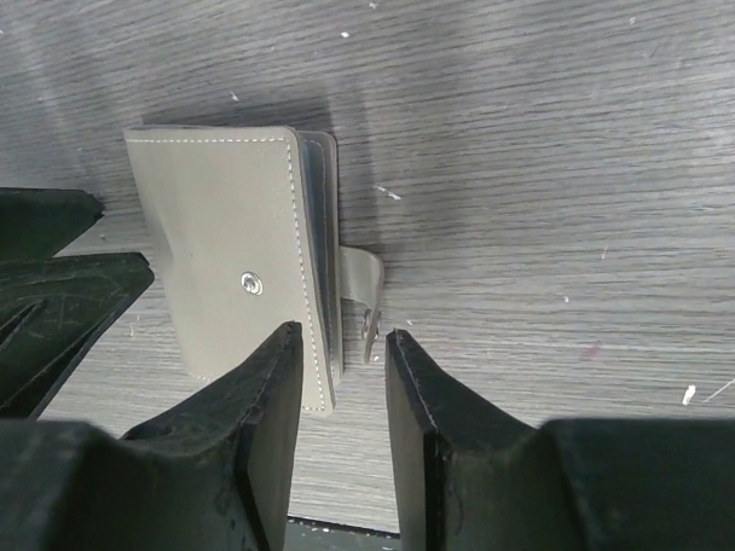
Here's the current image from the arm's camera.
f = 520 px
Input: how far away is the spot at 18,226 from the camera in this shot
No need to be exact. Don't use digits.
Output: one hundred ninety-three millimetres
Input: how far away is the spot at 163,225 from the camera in this shot
No need to be exact. Don't use digits.
Output: one hundred eighty-nine millimetres
Input: how far away is the spot at 246,332 from the camera in this shot
No need to be exact. Don't use digits.
Output: one hundred ninety-two millimetres
